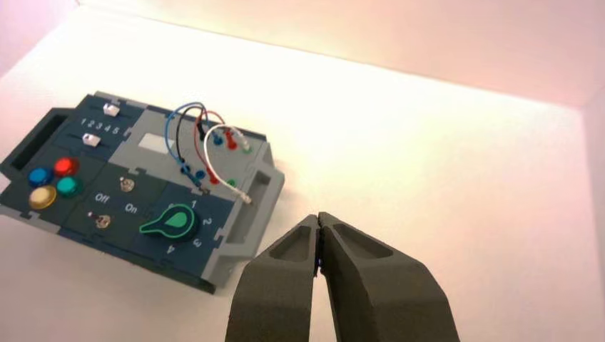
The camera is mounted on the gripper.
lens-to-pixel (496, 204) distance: 47 centimetres
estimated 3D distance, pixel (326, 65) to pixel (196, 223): 42 centimetres
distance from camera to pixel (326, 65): 63 centimetres
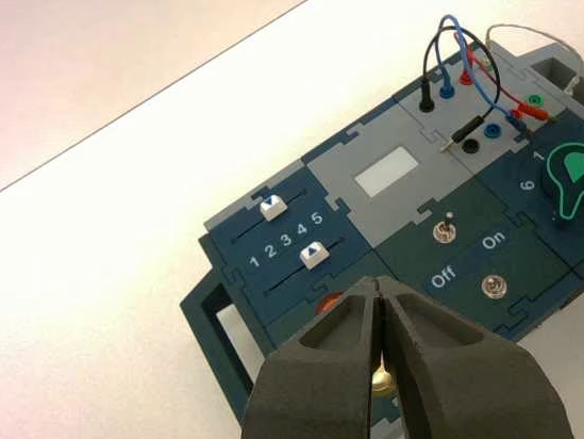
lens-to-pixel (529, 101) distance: 36 centimetres
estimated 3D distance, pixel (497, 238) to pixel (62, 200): 50 centimetres
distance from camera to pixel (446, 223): 34 centimetres
